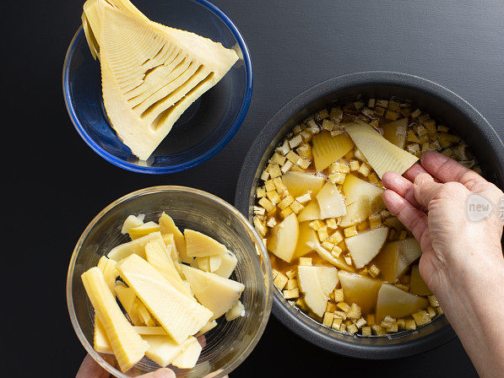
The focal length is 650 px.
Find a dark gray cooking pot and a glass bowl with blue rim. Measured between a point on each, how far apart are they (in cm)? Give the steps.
Dark gray cooking pot: pixel (430, 105), depth: about 54.1 cm
Glass bowl with blue rim: pixel (195, 121), depth: about 56.3 cm
Difference across the image: about 19.9 cm
Depth difference = 56.3 - 54.1 = 2.2 cm
Straight-line distance = sqrt(difference across the image^2 + depth difference^2) = sqrt(19.9^2 + 2.2^2) = 20.0 cm
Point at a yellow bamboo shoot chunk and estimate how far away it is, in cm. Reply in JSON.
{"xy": [113, 321], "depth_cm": 44.4}
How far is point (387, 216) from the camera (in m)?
0.551
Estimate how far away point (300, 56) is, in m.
0.601
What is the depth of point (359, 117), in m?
0.558
